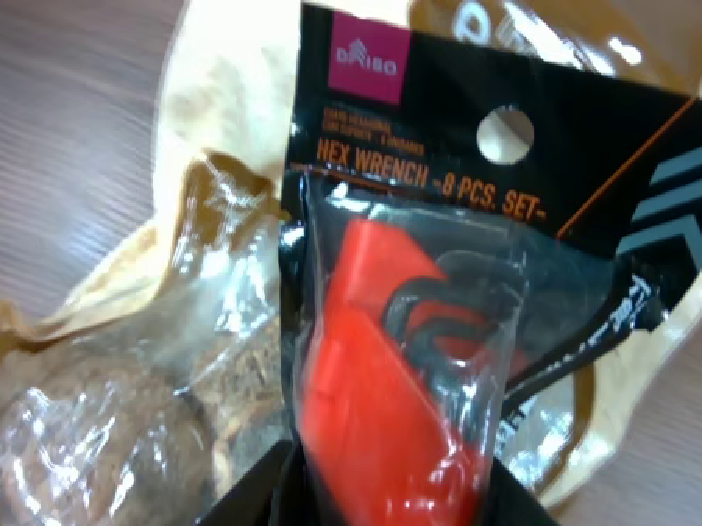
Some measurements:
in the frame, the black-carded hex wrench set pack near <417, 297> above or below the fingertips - Above.
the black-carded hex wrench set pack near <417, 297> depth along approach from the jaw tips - 0.3 in.
